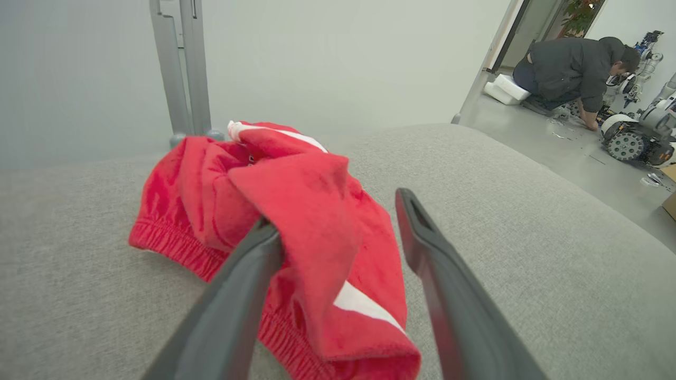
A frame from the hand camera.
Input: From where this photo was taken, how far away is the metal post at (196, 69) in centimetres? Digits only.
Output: 49.9
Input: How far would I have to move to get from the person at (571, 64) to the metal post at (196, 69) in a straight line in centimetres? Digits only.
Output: 285.8
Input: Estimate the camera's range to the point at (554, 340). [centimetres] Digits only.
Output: 19.2
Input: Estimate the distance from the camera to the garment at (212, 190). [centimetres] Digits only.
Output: 12.4
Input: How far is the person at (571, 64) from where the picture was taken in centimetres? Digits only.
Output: 207.8
